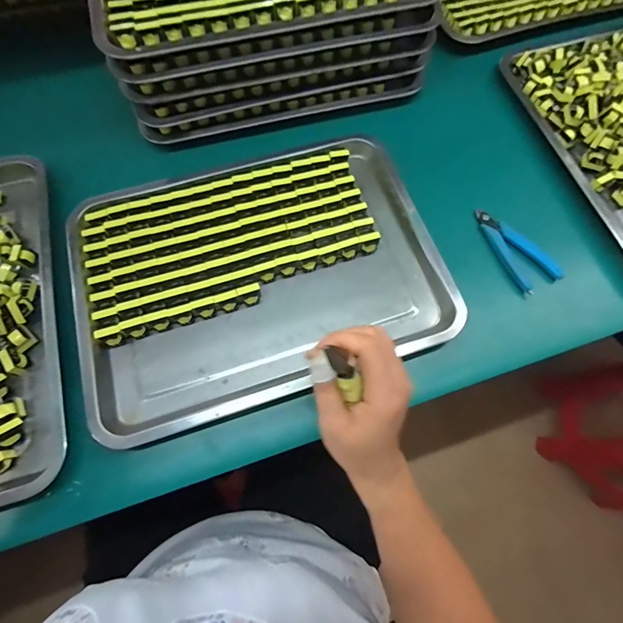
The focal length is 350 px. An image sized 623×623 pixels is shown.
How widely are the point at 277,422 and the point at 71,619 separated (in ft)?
0.659

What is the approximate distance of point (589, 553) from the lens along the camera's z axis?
3.384ft

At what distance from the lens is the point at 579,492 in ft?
3.597

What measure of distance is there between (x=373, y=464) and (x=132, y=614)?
196mm

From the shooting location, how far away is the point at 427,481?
1244 millimetres

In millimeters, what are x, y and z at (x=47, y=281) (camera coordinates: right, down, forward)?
(-289, -33, 388)

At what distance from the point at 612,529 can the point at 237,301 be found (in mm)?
1317

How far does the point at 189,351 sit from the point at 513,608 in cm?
130.8

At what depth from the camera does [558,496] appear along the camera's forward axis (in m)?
1.117

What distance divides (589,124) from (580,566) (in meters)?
1.216

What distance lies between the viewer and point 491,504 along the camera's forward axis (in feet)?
3.879

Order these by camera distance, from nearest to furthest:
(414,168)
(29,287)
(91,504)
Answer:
(91,504), (29,287), (414,168)

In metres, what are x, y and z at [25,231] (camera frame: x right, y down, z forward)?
(-0.349, -0.098, 0.432)

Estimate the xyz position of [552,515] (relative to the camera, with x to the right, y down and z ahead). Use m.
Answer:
(0.754, 0.638, 1.106)

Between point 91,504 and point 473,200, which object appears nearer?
point 91,504

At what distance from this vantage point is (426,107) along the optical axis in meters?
0.514

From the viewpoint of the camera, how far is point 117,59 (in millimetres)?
386

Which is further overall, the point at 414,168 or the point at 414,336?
the point at 414,168

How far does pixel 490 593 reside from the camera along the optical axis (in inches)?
43.25

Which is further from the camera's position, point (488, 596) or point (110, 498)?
point (488, 596)

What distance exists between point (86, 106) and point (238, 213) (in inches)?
39.14

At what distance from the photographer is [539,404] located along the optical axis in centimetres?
110.1

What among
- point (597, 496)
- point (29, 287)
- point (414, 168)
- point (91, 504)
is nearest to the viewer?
point (91, 504)
